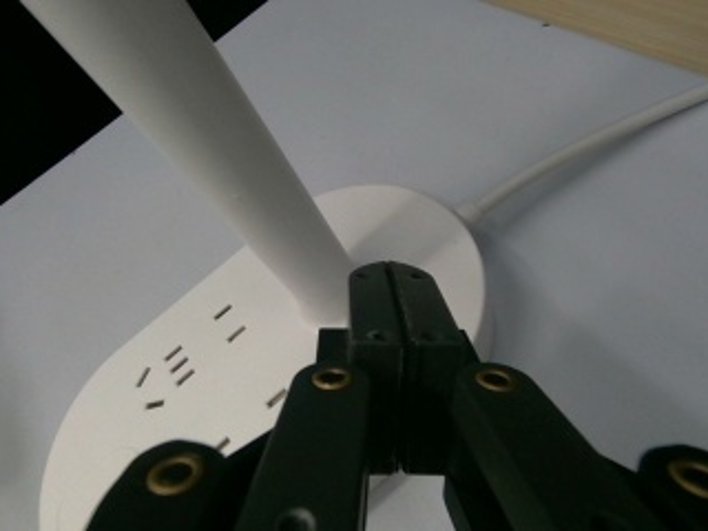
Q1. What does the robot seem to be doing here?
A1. It seems to be reaching toward a white device with a rounded base and an upright post, though the exact task isn't clear.

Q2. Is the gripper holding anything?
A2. No, its jaws look closed with nothing visible between them.

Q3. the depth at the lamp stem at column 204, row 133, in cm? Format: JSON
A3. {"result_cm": 9.5}

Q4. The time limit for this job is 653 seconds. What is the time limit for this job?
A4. The time limit is 653 seconds.

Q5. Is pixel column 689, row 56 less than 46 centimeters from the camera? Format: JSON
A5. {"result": true}

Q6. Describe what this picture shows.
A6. A black gripper with brass-coloured fittings is in front of a white rounded base that has slots, a thick white post and a white cable, all on a pale surface.

